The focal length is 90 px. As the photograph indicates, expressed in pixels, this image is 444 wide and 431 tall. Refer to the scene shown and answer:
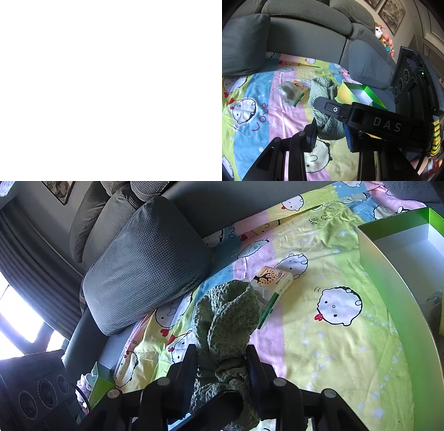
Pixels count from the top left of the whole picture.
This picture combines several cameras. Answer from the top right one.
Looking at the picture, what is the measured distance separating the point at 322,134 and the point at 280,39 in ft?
1.87

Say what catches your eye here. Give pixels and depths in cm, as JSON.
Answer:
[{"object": "cartoon-print sheet", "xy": [263, 111], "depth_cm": 18.5}, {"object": "open green box", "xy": [358, 93], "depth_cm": 46.1}, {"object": "bunched green knitted cloth", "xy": [329, 130], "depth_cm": 9.9}]

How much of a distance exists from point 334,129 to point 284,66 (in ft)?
1.61

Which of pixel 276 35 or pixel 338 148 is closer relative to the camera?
pixel 338 148

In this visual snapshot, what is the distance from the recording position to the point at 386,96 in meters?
0.79

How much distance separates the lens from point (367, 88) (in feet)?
1.47

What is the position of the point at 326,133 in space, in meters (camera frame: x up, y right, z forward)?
(-0.048, -0.008, 0.099)

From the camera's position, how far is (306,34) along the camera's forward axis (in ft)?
1.45

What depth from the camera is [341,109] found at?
78mm

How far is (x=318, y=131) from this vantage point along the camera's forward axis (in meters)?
0.10

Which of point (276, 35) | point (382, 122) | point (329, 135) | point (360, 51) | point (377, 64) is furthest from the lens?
point (377, 64)

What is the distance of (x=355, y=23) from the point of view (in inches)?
21.55

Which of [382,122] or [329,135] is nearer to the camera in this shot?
[382,122]

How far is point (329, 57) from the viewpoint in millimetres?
618

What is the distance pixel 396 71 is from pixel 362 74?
508 millimetres

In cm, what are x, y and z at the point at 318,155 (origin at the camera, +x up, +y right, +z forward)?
(-14.2, -3.1, 16.4)

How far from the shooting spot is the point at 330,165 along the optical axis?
153 mm

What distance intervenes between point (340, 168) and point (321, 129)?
0.15 m
